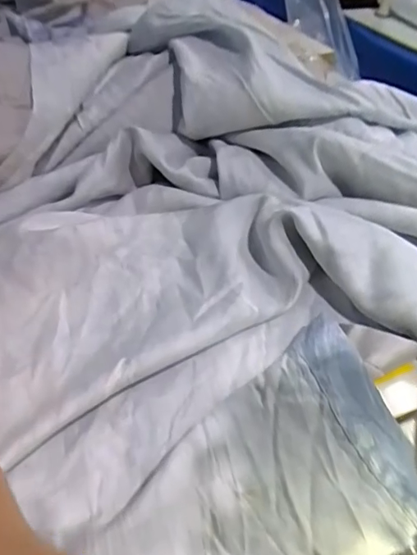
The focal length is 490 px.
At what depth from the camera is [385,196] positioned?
389 millimetres

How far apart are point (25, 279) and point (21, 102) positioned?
0.147m

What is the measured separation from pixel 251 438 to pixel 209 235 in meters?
0.166

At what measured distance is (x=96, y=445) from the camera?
0.877 ft

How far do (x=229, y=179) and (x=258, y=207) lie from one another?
39 millimetres

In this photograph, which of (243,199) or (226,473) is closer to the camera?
(226,473)

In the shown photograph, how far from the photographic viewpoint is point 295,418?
0.273m

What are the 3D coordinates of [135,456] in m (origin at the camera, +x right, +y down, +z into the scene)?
(-0.040, 0.098, 0.263)

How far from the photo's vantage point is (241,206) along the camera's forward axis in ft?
1.283

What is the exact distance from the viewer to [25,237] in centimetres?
35.3

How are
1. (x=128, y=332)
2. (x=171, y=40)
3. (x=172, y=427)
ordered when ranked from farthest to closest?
(x=171, y=40)
(x=128, y=332)
(x=172, y=427)

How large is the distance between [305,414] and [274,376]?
0.092 feet

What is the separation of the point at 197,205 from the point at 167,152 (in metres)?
0.057

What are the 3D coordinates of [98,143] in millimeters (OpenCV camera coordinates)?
(-94, -114, 435)

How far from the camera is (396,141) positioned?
0.424 meters

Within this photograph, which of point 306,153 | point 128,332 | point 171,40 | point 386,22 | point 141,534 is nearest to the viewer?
point 141,534

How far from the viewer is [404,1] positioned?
895 mm

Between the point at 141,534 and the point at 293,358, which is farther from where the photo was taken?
the point at 293,358

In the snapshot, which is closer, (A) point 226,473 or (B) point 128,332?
(A) point 226,473

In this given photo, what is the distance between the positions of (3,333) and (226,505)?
0.609 feet

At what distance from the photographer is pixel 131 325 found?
33.7 centimetres

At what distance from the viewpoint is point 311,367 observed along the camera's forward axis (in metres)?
0.287

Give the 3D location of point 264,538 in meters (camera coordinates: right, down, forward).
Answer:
(0.028, 0.128, 0.232)
